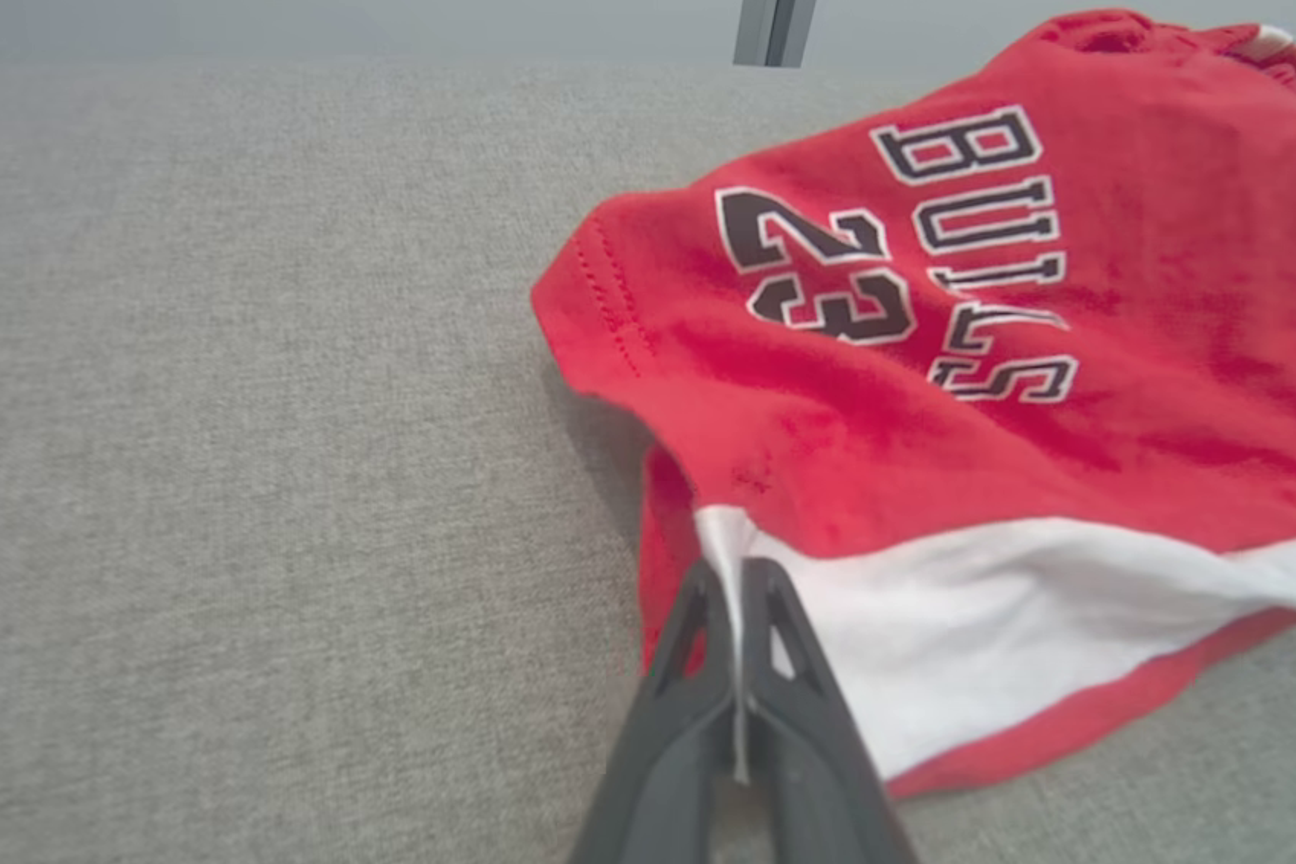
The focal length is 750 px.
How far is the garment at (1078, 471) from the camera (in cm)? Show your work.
Physical size ~ 12.2 cm
Edge pixels: (926, 96), (1169, 696)
Size in pixels = sqrt((1169 - 926)**2 + (696 - 96)**2) = 647 px
Depth = focal length * physical size / size in pixels = 750 * 12.2 / 647 = 14.1 cm
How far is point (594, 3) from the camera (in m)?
0.541
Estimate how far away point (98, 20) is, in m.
0.445
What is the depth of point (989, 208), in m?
0.139
